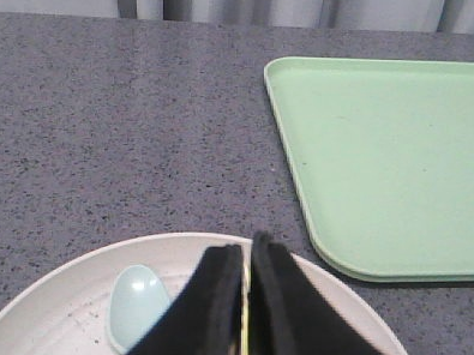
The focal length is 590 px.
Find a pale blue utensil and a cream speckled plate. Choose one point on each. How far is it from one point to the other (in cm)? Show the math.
Pale blue utensil: at (138, 299), depth ~ 29.5 cm
Cream speckled plate: at (18, 346), depth ~ 26.9 cm
Offset across the image ~ 5.2 cm
Depth offset = 29.5 - 26.9 = 2.6 cm
Distance = sqrt(offset across the image**2 + depth offset**2) = sqrt(5.2**2 + 2.6**2) = 5.8 cm
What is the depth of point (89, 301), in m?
0.299
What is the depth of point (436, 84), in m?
0.547
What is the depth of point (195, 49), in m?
0.566
